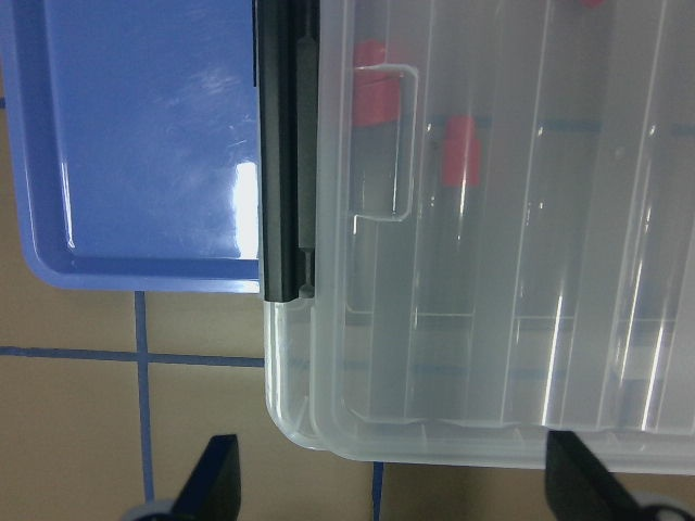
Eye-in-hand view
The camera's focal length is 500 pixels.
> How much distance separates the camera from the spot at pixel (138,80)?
The depth is 0.440 m.
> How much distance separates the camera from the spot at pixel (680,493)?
The depth is 0.517 m.
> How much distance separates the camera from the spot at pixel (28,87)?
The depth is 0.425 m.
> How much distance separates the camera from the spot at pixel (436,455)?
The depth is 0.290 m.
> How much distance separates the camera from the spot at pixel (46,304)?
The depth is 0.489 m.
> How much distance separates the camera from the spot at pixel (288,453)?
The depth is 0.522 m.
